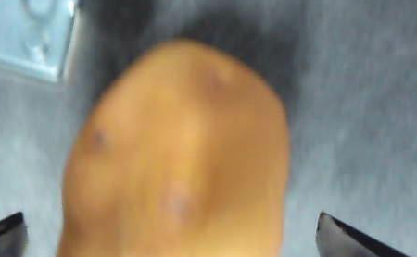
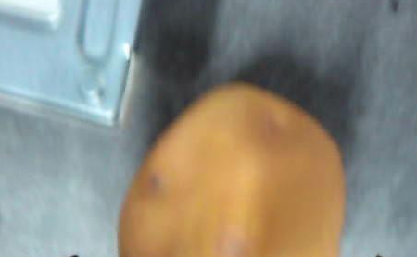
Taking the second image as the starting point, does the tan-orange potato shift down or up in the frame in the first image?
up
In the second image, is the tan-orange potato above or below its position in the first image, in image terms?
below
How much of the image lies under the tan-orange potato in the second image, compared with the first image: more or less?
less
